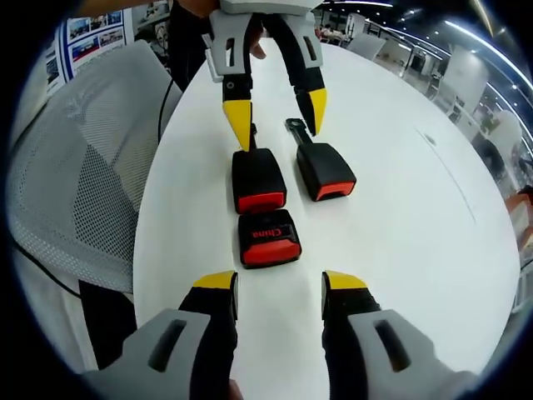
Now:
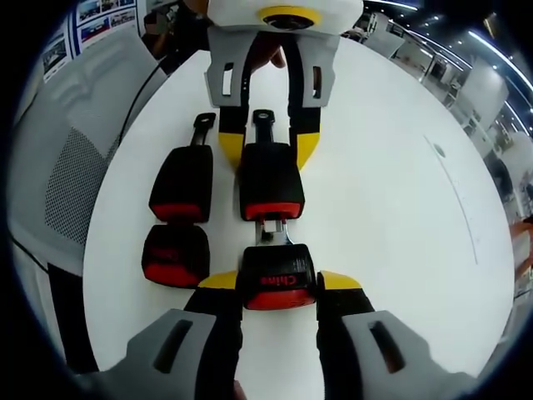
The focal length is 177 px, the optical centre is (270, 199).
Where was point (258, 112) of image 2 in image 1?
[292, 122]
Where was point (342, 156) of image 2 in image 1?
[360, 152]
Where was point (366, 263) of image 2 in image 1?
[393, 226]
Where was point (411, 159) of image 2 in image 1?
[408, 150]
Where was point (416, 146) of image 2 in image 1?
[410, 139]
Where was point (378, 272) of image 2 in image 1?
[402, 232]
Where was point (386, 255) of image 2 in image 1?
[404, 220]
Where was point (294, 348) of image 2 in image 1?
hidden
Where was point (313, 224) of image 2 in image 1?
[353, 202]
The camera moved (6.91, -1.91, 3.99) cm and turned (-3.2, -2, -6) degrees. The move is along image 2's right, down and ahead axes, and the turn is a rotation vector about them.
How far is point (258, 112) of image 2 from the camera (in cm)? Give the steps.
Same point in image 1: (292, 122)
Lens distortion: too large to triangulate
Estimated depth ≈ 20.2 cm
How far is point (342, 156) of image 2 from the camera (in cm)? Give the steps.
Same point in image 1: (360, 152)
Lens distortion: too large to triangulate
Estimated depth ≈ 19.4 cm
